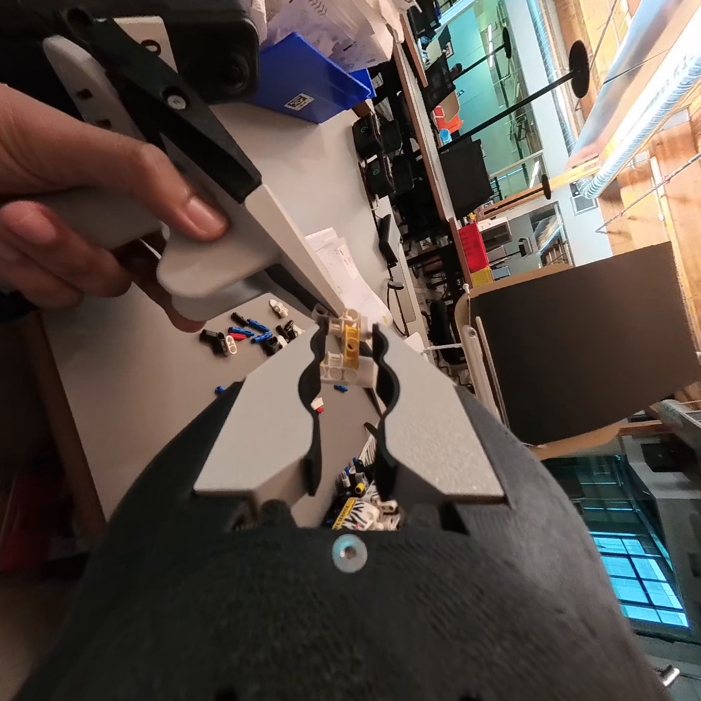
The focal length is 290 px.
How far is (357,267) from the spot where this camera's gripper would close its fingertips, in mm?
383

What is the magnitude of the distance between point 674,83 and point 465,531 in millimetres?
4575

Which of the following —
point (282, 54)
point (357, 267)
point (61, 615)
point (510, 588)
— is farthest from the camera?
point (357, 267)

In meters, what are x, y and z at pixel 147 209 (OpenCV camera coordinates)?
(-0.077, -0.054, 0.112)

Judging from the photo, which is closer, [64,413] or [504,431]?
[504,431]

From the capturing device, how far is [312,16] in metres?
0.287

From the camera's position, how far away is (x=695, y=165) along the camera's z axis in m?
3.796

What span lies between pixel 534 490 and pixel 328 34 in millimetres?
469

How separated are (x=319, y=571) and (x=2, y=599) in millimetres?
236

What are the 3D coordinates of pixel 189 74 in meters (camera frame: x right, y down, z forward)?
(-0.088, -0.150, 0.160)

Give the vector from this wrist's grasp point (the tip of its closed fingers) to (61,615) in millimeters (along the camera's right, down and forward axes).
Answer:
(-160, 161, 10)

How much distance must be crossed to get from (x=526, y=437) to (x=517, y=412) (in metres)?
0.048

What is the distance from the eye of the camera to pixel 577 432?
0.524 metres

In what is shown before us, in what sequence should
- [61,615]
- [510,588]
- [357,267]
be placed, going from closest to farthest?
[510,588]
[61,615]
[357,267]

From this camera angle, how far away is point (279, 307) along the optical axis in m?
0.299

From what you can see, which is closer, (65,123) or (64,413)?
(65,123)

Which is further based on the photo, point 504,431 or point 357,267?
point 357,267

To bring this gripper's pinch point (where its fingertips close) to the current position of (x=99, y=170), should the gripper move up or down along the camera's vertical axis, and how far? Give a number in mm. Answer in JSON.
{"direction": "up", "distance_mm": 48}

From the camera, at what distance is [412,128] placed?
1.786 m

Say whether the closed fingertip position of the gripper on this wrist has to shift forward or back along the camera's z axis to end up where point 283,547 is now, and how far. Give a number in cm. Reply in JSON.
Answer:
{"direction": "back", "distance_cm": 10.2}

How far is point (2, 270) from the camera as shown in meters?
0.107

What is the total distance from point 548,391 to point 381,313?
33.7cm

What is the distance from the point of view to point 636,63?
314.0 cm

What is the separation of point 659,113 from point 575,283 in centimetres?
433.3

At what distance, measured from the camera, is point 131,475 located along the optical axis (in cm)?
16.6

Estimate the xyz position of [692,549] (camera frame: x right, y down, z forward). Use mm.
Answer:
(5585, 3244, 4799)

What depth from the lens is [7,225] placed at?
97 mm
